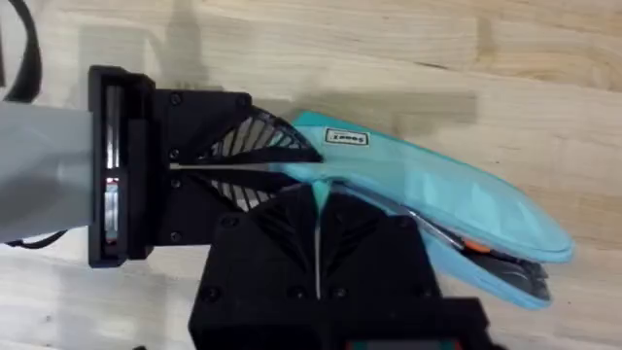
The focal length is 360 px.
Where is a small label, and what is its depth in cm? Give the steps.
Pixel: (337, 136)
Opposite edges: (325, 135), (368, 139)
Size in the image = √((368 - 325)² + (139 - 135)²) = 43 px
Real size ≈ 3.1 cm
Distance from the camera = focal length × real size / size in the image = 360 × 3.1 / 43 = 26.0 cm
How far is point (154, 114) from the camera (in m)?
0.192
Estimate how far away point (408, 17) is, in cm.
30.8
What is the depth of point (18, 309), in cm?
34.4
